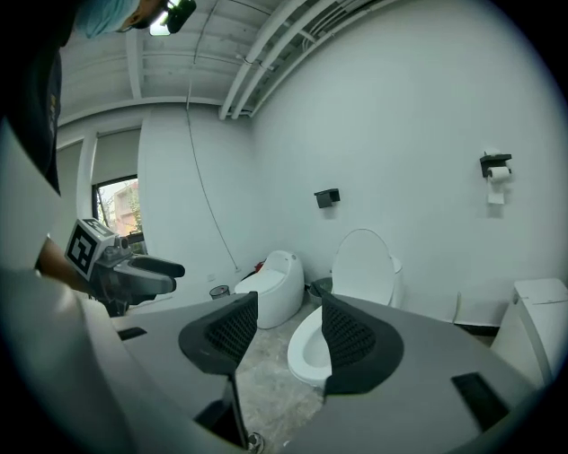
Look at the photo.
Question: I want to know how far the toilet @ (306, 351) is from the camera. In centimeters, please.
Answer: Looks like 47.7 cm.

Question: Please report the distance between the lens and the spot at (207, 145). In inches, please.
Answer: Depth: 60.8 in.

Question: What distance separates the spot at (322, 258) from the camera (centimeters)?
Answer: Depth: 131.1 cm.

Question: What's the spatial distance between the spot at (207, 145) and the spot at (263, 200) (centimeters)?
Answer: Around 110.9 cm.

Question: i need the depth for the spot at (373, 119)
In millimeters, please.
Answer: Close to 684 mm.

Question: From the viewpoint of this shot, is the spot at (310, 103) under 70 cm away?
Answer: No

